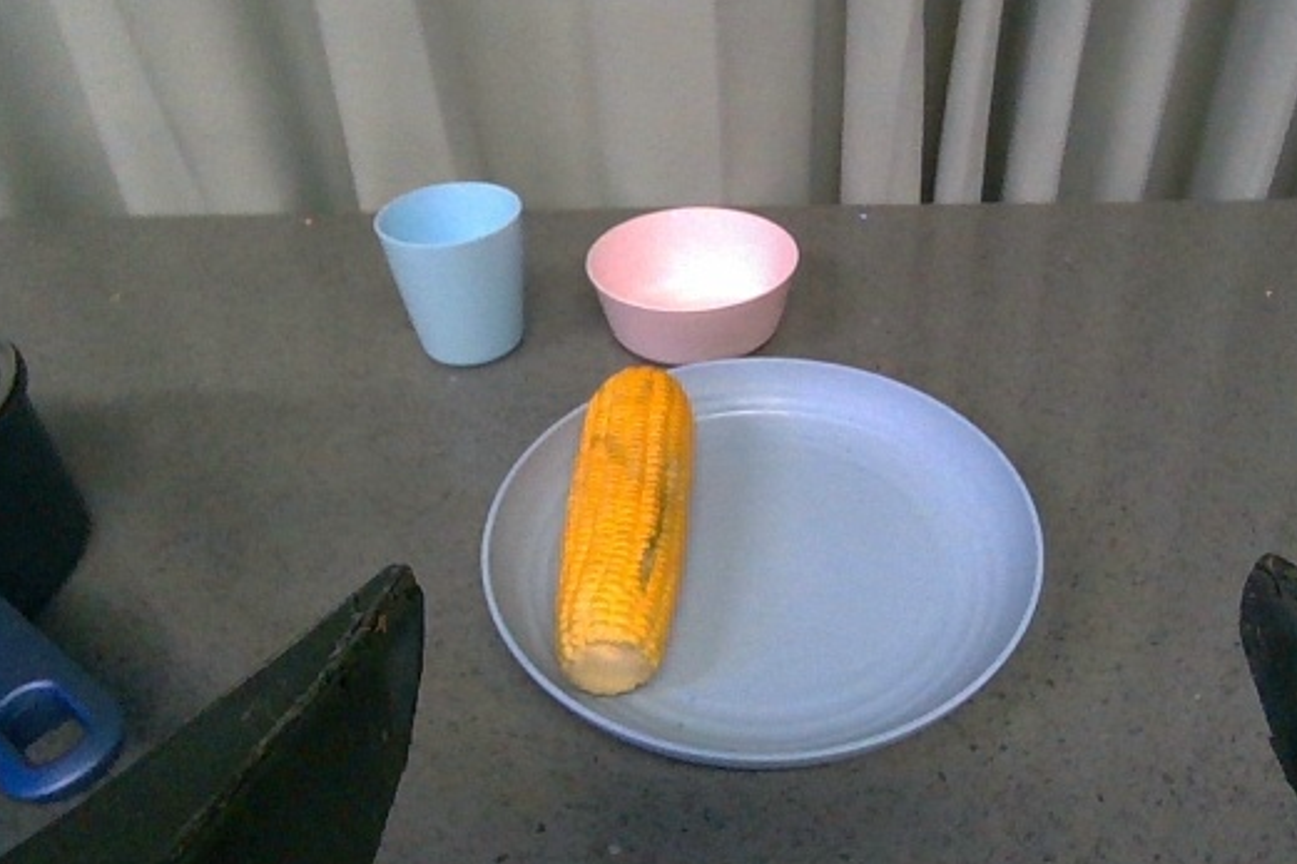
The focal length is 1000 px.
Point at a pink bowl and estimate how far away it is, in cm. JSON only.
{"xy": [693, 280], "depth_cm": 60.2}
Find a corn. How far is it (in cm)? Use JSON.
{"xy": [623, 558], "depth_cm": 36.1}
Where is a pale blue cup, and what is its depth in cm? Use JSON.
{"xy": [484, 255], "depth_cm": 50.5}
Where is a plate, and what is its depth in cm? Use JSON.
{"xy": [865, 554], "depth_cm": 41.7}
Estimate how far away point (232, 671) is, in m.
0.376
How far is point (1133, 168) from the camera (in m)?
0.715
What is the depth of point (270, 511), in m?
0.451
